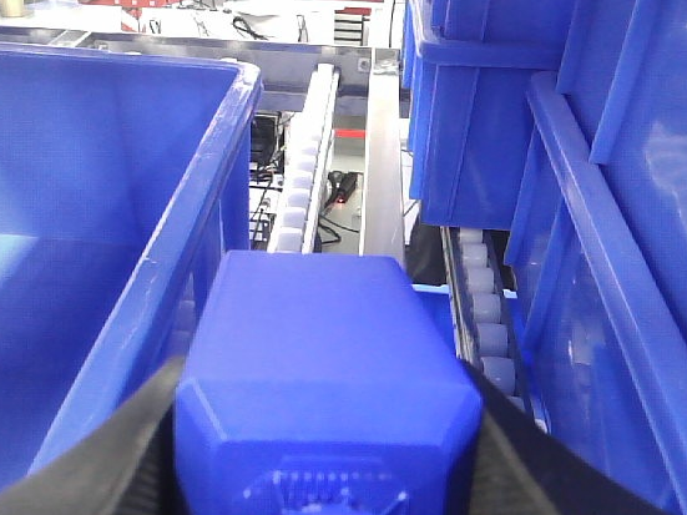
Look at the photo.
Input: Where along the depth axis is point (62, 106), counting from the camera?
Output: Roughly 46.7 cm.
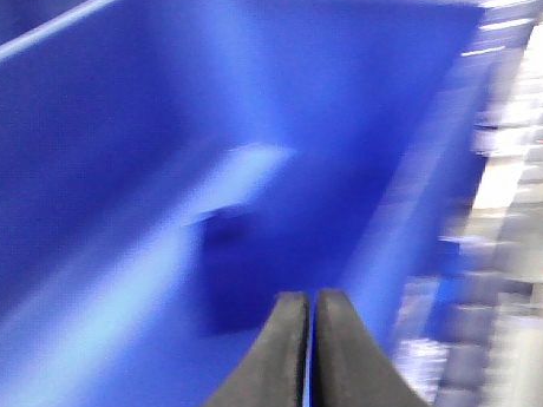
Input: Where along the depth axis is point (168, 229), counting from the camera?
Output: Roughly 52.1 cm.
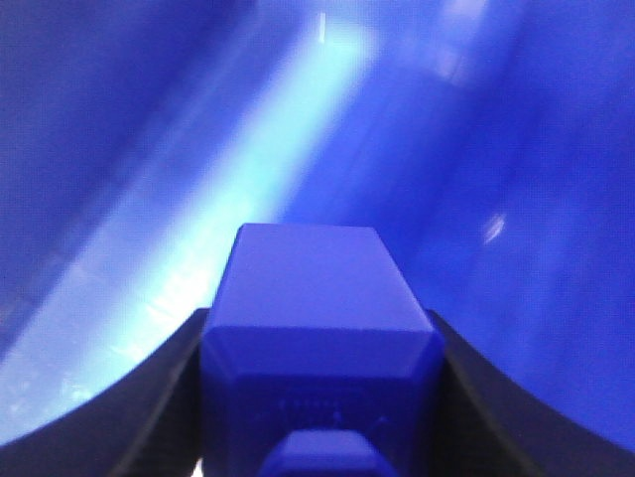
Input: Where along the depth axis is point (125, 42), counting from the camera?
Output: Roughly 30.5 cm.
